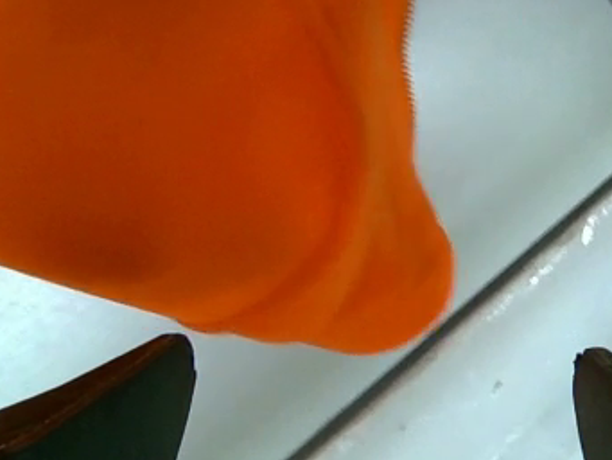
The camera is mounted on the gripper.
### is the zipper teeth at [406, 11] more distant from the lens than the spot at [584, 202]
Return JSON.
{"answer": false}

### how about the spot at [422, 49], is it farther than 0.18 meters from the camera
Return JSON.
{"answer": true}

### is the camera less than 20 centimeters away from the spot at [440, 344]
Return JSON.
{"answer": false}

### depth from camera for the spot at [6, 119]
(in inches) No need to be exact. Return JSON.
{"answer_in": 6}

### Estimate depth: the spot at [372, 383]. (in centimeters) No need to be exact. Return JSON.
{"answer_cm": 31}

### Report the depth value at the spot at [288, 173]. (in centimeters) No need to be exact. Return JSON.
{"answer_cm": 18}

